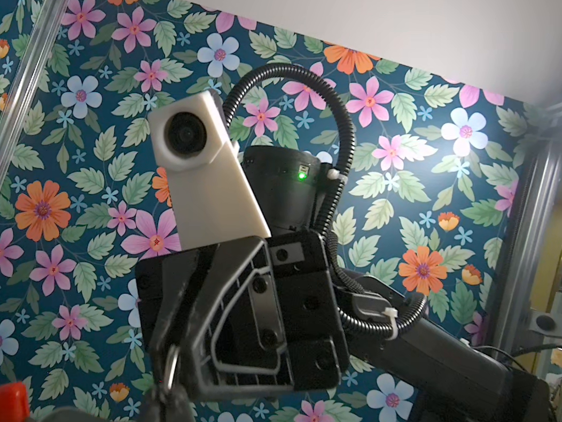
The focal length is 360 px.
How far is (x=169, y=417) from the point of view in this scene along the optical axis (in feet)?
0.25

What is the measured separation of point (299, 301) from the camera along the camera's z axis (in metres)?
0.19

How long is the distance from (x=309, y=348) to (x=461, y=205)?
74.4 cm

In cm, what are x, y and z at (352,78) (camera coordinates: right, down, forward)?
(13.5, -25.4, 81.1)

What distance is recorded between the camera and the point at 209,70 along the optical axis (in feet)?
2.42

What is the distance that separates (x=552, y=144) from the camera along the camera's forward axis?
0.87 meters

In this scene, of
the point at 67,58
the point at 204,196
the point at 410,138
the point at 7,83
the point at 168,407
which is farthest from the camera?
the point at 410,138

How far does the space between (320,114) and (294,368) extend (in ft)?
2.18

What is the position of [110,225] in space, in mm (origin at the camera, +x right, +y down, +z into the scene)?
(-340, 28, 666)

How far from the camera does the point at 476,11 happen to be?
93.0 cm

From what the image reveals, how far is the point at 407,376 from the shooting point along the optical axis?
340mm

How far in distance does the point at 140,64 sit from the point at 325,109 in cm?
39.4

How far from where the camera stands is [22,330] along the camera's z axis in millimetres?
607

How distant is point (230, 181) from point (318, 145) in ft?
2.01

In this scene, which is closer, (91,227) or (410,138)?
(91,227)

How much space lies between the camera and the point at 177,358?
0.11 meters

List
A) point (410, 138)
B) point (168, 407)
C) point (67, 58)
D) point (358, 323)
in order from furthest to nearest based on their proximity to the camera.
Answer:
point (410, 138)
point (67, 58)
point (358, 323)
point (168, 407)

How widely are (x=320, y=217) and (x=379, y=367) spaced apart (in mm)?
123

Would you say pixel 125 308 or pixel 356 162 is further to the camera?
pixel 356 162

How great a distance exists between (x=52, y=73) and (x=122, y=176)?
0.868 ft

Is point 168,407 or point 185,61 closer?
point 168,407

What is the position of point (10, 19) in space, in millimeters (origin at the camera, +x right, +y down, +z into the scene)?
(-485, -334, 542)

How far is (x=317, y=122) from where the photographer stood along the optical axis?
786 millimetres
